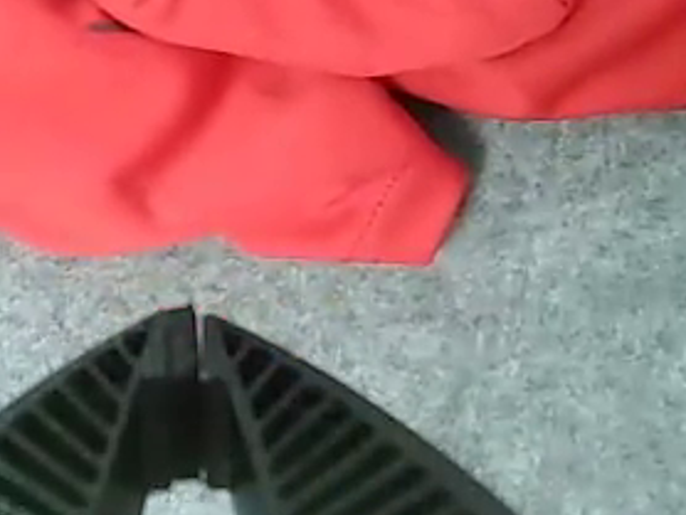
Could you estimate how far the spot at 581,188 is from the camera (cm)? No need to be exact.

Approx. 26 centimetres.

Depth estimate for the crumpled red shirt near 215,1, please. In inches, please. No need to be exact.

Approx. 9 inches.

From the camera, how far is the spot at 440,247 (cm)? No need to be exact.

Approx. 27 centimetres.

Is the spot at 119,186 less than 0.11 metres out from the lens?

No.

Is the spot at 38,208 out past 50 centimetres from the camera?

No.

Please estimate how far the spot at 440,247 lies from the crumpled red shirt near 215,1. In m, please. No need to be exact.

Approx. 0.08 metres.

